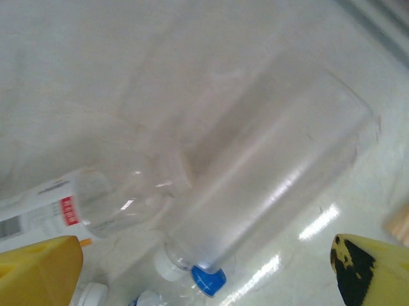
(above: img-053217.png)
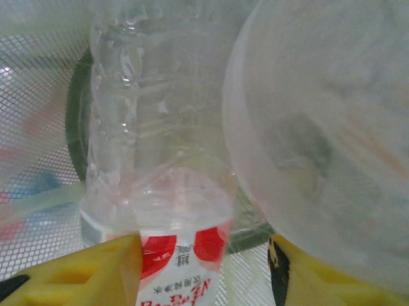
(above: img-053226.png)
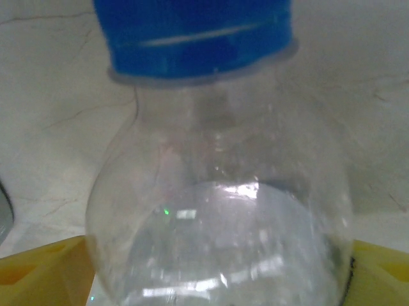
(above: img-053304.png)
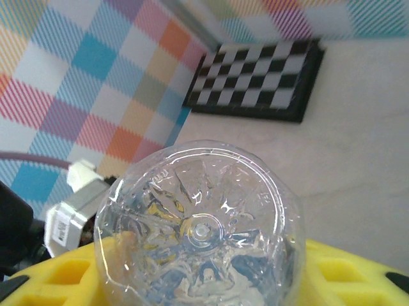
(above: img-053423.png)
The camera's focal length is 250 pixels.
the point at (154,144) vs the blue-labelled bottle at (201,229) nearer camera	blue-labelled bottle at (201,229)
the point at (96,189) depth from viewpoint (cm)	18.5
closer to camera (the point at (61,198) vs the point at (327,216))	point at (327,216)
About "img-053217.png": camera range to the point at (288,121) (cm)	18.2
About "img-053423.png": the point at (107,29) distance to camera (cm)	62.4
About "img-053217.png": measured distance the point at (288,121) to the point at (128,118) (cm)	15.2
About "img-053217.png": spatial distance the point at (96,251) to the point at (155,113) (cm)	15.8
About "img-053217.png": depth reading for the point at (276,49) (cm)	22.7
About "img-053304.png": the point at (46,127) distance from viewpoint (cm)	9.6
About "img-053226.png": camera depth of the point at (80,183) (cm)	23.9
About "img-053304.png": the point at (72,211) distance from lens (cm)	13.6
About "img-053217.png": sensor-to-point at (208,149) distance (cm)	24.1
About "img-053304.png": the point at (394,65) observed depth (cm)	5.9
